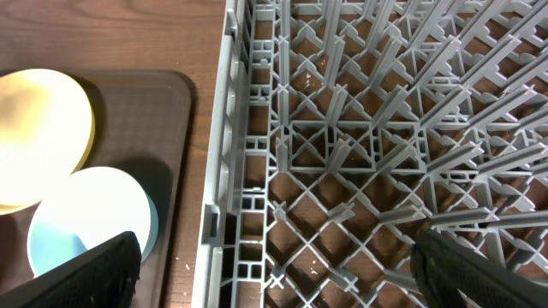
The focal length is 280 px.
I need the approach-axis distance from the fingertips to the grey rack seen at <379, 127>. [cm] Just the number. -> 22.3
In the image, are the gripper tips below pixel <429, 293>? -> no
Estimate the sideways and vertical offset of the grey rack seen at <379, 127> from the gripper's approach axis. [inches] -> 4.7 right and 1.3 down
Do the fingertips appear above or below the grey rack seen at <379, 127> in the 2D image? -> below
